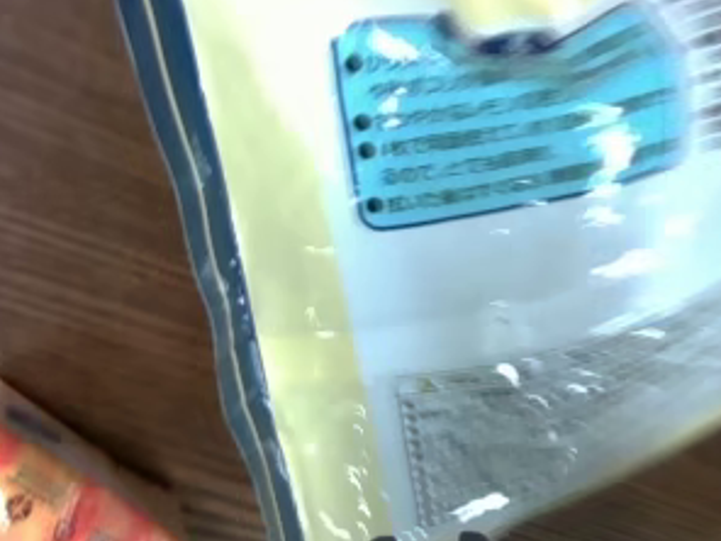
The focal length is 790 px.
Work out how far the spot at (247, 498) is from the camera's viewpoint. 0.193 meters.
Depth estimate for the spot at (541, 274), please. 0.141 meters.
Is the camera more than 0.1 meters away from the spot at (91, 198)? Answer yes or no. Yes.
what's the gap in depth from the spot at (347, 315) to the spot at (154, 171) 0.034 meters.
